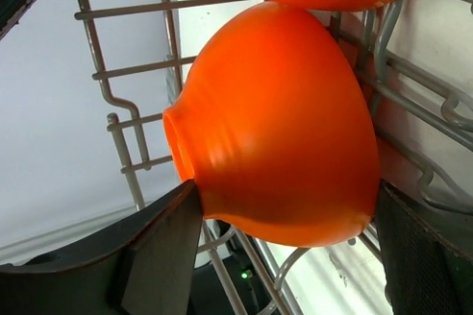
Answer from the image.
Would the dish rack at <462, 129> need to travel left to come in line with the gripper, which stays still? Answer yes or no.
yes

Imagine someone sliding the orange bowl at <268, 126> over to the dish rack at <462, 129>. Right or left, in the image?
right

